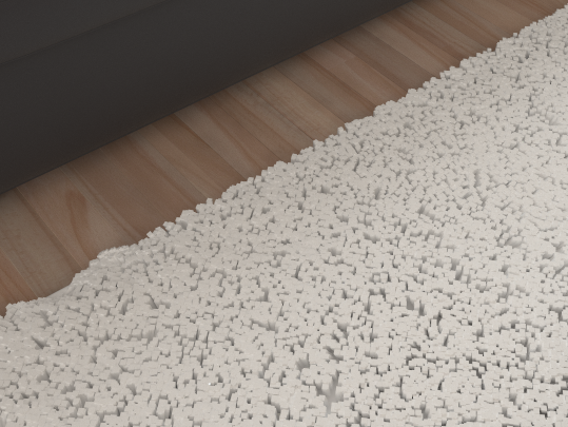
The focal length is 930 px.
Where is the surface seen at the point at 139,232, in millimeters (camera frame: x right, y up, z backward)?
(-255, -30, -1701)

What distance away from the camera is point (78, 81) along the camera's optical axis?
1633 mm

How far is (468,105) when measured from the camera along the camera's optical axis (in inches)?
73.9

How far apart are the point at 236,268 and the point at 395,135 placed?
0.45 metres

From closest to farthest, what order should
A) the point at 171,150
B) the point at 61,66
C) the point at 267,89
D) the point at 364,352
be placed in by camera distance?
the point at 364,352 → the point at 61,66 → the point at 171,150 → the point at 267,89

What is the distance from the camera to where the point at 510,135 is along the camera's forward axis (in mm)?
1821

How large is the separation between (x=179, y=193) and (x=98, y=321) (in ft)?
1.07

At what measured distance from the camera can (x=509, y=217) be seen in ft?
5.48

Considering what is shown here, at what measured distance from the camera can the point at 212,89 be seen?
1.86m

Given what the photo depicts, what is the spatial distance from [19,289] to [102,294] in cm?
16

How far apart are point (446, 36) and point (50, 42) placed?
38.2 inches

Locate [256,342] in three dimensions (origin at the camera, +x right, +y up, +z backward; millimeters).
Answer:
(-40, -194, -1491)

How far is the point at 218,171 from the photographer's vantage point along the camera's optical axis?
181cm

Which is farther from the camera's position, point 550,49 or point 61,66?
point 550,49

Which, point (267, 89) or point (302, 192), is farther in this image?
point (267, 89)

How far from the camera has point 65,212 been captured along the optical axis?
5.70ft

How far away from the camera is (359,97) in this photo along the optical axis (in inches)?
77.1

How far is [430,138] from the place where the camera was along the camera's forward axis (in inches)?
71.7

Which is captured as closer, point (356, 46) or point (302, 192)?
point (302, 192)

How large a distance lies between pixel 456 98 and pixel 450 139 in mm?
129

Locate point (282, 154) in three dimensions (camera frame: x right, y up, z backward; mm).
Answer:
(-2, 116, -1837)

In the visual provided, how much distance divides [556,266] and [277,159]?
0.57 m

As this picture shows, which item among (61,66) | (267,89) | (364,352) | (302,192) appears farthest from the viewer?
(267,89)
